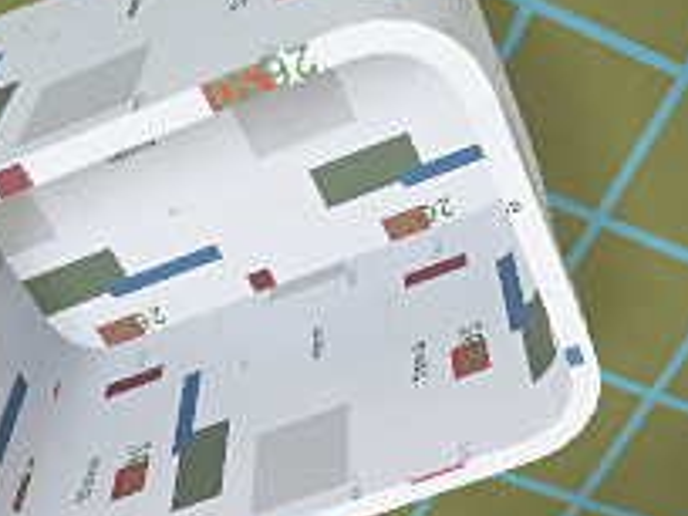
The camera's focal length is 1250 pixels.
### Please report the distance between the lens and the bin at (180,268). In cm, please. Answer in JSON.
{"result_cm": 26.3}

### Please report the distance between the lens and the point at (686,190). In cm, please. Answer in JSON.
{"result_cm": 25.9}

### Please report the distance between the lens and the point at (278,28). In cm, please. Answer in JSON.
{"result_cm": 16.7}

### Please report the distance between the lens and the point at (686,399). In cm, please. Answer in JSON.
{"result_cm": 28.6}

### Please report the distance between the lens and the point at (332,426). In cm, please. Answer in JSON.
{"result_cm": 21.4}

